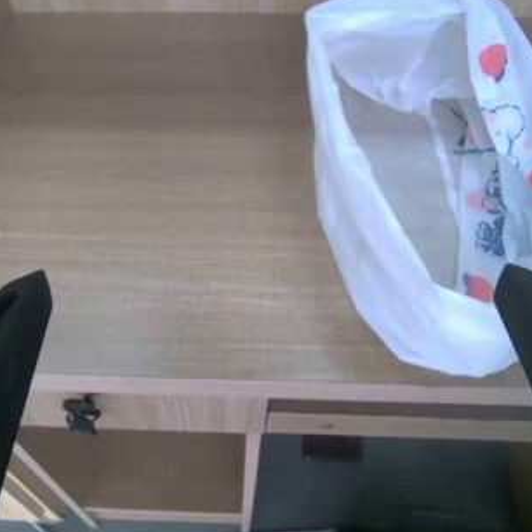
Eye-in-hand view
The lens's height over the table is 36.3 cm.
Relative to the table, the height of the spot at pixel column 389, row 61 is 5.6 cm.
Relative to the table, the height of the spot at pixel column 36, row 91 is 0.0 cm.
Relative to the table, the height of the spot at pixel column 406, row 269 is 9.1 cm.
